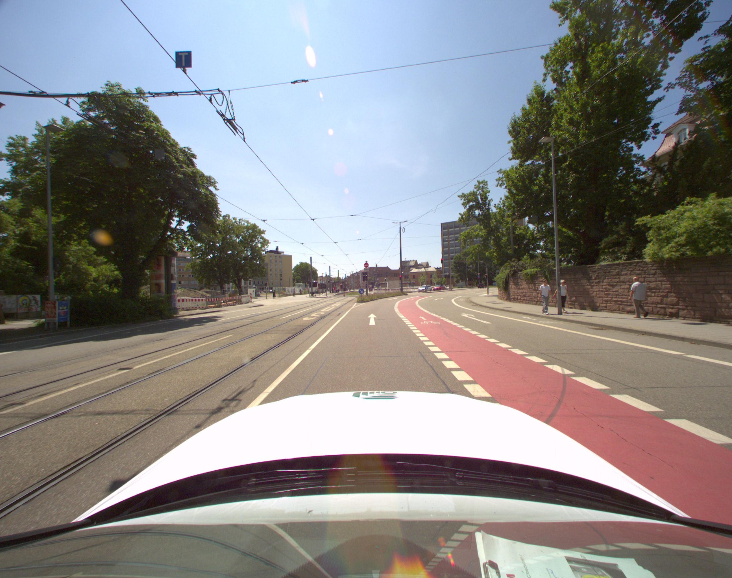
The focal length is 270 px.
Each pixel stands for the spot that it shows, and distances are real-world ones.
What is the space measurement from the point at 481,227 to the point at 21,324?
43968 mm

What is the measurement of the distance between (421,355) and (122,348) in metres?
8.70

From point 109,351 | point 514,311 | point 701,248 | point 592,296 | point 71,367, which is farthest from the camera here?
point 514,311

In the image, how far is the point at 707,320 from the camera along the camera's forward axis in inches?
369

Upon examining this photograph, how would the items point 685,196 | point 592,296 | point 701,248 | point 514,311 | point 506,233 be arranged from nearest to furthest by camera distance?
point 701,248
point 685,196
point 592,296
point 514,311
point 506,233

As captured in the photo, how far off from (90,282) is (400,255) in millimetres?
36488

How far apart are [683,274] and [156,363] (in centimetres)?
1680

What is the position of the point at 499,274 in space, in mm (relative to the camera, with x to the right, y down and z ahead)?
(12714, -1254, 27053)

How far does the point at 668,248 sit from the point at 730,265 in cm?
157

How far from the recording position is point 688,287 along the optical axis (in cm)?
989

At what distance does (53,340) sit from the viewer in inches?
412

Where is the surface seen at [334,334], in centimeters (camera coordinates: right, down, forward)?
(-125, 160, 940)

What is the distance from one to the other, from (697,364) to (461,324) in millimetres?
6467

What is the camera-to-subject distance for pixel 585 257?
1802cm

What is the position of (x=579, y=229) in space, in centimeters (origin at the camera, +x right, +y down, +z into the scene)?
(1370, -375, 1796)

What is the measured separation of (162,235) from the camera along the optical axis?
17.3 m

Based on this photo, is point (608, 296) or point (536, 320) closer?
point (536, 320)

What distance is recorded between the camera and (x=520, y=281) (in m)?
21.5

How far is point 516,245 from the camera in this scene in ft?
119

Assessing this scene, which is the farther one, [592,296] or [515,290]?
[515,290]

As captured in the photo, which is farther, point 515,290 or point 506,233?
point 506,233

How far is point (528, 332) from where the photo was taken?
9.04 meters

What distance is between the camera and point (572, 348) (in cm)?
669
